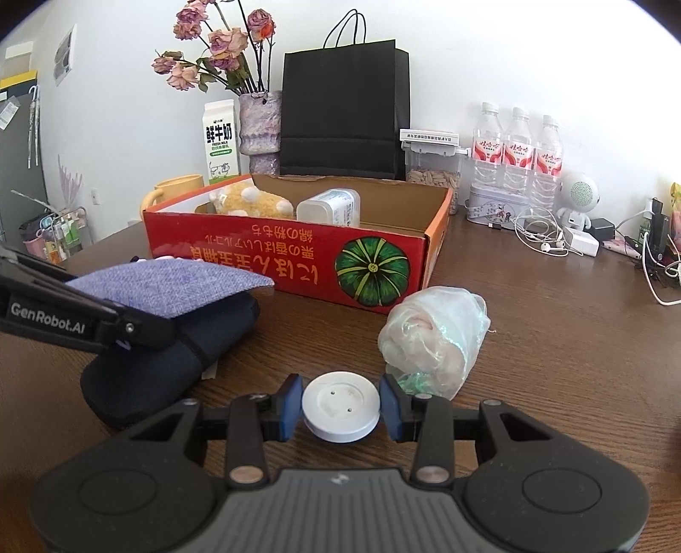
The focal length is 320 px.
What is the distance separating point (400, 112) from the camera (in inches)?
19.51

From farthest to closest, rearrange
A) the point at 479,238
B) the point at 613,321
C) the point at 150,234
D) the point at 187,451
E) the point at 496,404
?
the point at 479,238 → the point at 150,234 → the point at 613,321 → the point at 496,404 → the point at 187,451

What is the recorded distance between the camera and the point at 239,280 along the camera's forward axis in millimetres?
203

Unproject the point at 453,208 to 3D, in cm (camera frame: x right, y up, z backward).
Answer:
(20.0, 17.7, -52.0)

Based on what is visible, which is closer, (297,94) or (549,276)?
(549,276)

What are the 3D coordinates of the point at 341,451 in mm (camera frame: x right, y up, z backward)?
(0, -71, -145)

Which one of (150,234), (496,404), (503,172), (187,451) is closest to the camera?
(187,451)

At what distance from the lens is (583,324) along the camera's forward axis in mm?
242

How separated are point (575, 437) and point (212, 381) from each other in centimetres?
23.5

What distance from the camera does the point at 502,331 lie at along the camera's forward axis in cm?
23.7

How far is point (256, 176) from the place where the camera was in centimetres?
48.4

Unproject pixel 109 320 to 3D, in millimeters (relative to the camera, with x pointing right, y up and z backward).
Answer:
(-94, -5, -104)

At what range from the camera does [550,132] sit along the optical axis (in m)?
0.43

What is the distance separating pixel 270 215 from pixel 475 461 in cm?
32.7

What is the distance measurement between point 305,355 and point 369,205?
0.29 metres

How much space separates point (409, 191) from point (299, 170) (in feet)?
1.00

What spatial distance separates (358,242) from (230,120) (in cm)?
56.1

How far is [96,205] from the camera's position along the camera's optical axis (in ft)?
4.09

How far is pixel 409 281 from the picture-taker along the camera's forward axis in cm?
22.9

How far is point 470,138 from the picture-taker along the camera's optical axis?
535 mm

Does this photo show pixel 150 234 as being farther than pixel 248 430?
Yes

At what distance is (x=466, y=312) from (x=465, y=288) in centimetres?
14.7

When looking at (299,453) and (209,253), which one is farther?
(209,253)
